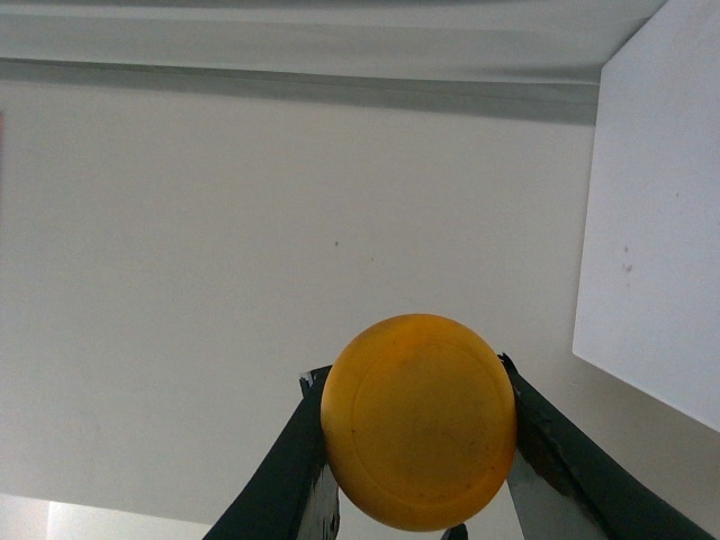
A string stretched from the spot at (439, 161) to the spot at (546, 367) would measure 0.40 metres.
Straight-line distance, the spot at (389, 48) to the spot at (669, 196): 0.43 metres.
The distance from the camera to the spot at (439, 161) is 0.77 metres.
